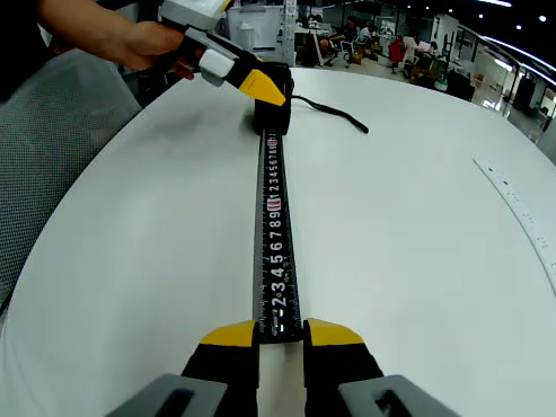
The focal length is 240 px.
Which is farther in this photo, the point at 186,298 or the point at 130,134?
the point at 130,134

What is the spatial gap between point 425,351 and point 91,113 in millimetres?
515

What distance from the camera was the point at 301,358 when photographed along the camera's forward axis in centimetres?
11.7

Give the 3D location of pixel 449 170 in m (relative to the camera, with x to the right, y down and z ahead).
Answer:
(0.232, -0.052, 0.260)

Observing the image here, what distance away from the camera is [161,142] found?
287 millimetres

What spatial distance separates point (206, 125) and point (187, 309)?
0.261 m

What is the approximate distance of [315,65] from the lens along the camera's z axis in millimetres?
3825

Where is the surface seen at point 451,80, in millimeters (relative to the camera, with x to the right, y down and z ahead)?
(3500, -2622, 3359)

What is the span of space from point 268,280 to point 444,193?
22.4cm

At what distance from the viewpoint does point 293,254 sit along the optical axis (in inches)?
6.14

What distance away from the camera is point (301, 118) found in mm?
334

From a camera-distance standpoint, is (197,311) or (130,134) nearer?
(197,311)

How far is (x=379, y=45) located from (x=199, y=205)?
5.949 meters

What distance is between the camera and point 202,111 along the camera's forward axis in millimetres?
359

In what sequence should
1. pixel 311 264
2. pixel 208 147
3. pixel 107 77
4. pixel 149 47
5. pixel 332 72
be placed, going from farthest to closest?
pixel 332 72 > pixel 107 77 > pixel 208 147 > pixel 149 47 > pixel 311 264

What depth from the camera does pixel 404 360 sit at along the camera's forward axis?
112 millimetres

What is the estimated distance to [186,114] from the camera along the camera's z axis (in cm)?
35.2
